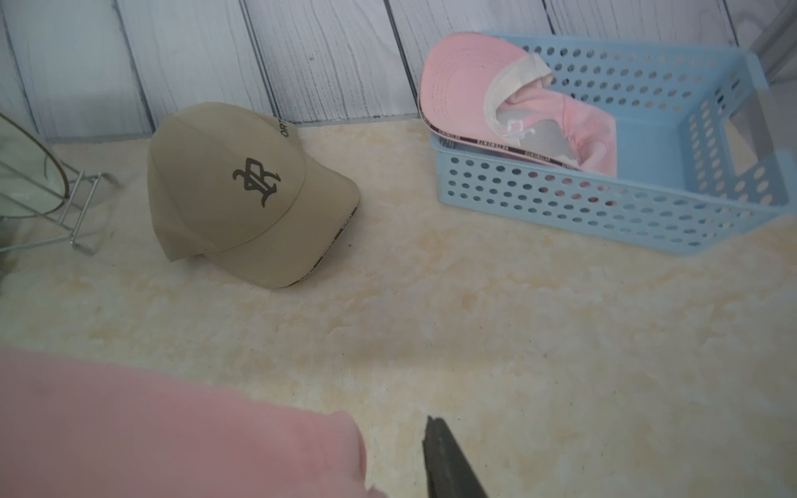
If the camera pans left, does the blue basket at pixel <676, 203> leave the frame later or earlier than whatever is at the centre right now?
earlier

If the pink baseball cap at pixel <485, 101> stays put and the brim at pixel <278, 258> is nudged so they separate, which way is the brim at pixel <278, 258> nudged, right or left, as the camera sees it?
left

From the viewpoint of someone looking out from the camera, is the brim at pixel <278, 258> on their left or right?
left

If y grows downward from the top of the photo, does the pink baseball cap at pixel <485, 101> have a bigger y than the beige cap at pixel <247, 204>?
no

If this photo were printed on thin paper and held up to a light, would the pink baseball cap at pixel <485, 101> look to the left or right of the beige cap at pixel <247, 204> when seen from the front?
right

